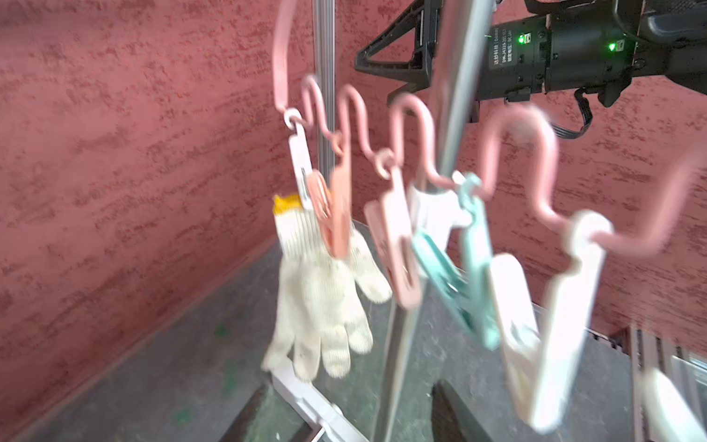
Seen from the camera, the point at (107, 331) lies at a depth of 51.1 centimeters.
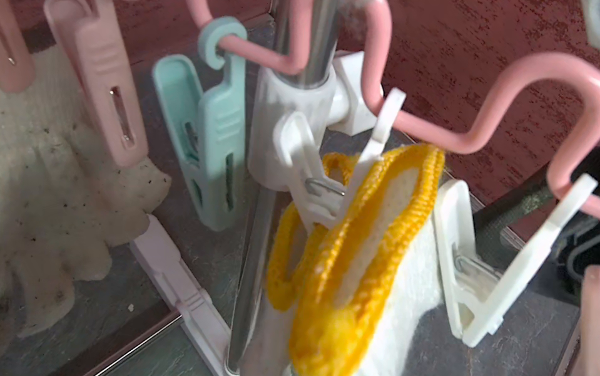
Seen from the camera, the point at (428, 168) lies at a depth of 10.0 centimeters.
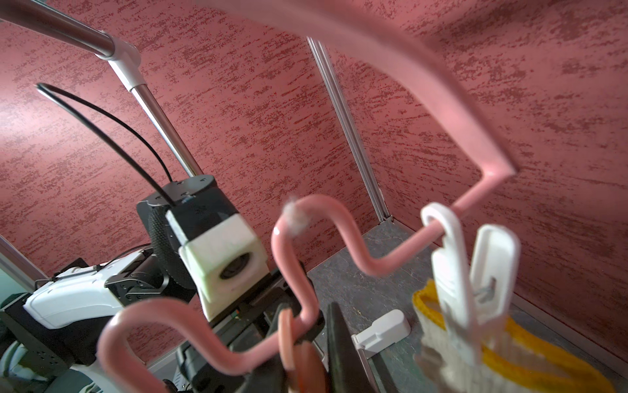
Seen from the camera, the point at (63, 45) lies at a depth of 53.9 centimeters.
